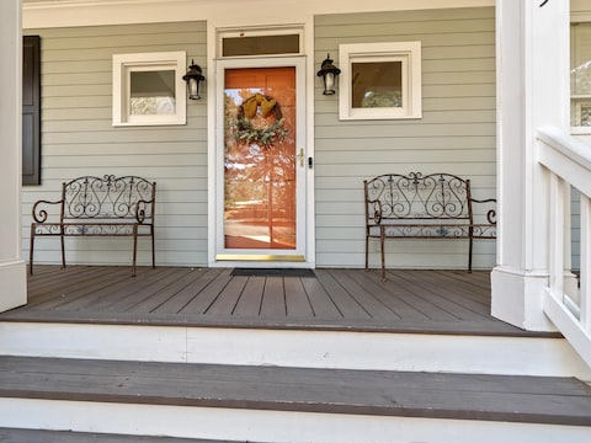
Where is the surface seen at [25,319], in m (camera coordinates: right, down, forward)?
(-1.07, 0.39, 1.37)

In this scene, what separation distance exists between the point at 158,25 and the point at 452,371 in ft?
11.6

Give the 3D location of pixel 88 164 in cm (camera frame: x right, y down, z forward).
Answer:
(-195, -54, 333)

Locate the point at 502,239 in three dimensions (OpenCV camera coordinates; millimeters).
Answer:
(845, 76, 1641)

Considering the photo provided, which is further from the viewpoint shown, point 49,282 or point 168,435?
point 49,282

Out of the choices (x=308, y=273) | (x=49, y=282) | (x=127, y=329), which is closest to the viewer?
(x=127, y=329)

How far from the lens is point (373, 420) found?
1.13 metres

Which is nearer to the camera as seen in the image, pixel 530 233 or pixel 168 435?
pixel 168 435

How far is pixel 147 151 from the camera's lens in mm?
3326

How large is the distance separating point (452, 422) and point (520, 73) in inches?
51.0

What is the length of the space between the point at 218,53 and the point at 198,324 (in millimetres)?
2783

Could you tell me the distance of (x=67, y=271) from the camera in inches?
112

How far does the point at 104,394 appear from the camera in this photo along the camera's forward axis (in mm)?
1113

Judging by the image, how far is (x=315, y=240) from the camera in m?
3.35

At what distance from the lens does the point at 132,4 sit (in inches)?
131

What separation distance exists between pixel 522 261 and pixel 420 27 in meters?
2.65

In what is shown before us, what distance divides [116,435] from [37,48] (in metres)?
3.66

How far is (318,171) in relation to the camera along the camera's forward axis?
3.35 m

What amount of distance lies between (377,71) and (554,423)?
2.99 metres

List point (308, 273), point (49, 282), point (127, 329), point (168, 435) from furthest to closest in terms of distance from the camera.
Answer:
point (308, 273) > point (49, 282) > point (127, 329) > point (168, 435)

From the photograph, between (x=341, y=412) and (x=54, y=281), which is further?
(x=54, y=281)

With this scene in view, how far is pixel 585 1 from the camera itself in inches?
134

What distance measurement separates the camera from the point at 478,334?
1407mm
